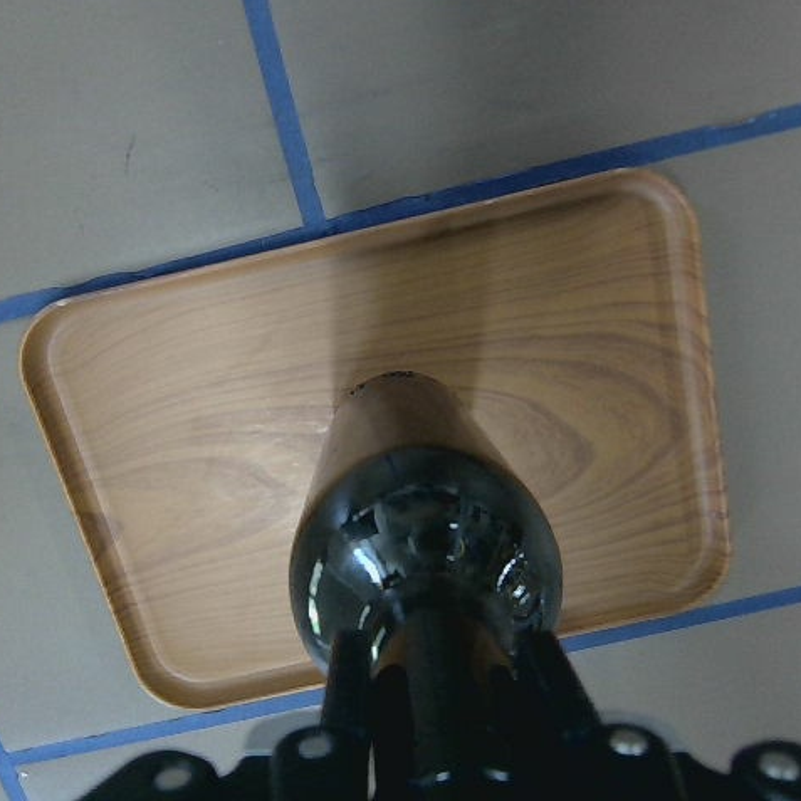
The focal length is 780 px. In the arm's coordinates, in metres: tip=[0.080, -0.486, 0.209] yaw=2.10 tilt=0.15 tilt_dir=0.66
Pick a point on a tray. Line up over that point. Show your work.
Tray: at (183, 390)
Spot straight below the gripper: (403, 401)
Error right in the image ~ -0.104 m
Error up in the image ~ 0.009 m
Image right, in the arm's axes = (cos(yaw), sin(yaw)) = (cos(2.10), sin(2.10)) = (-0.505, 0.863)
Image up, in the arm's axes = (-sin(yaw), cos(yaw)) = (-0.863, -0.505)
Move = error right * image right + error up * image up = -0.104 * (-0.505, 0.863) + 0.009 * (-0.863, -0.505) = (0.045, -0.094) m
Goal = tip + move = (0.080, -0.486) + (0.045, -0.094) = (0.125, -0.580) m
Distance to move = sqrt(0.045**2 + (-0.094)**2) = 0.104 m
Lined up already (within 0.02 m)? 0.104 >= 0.02, so no
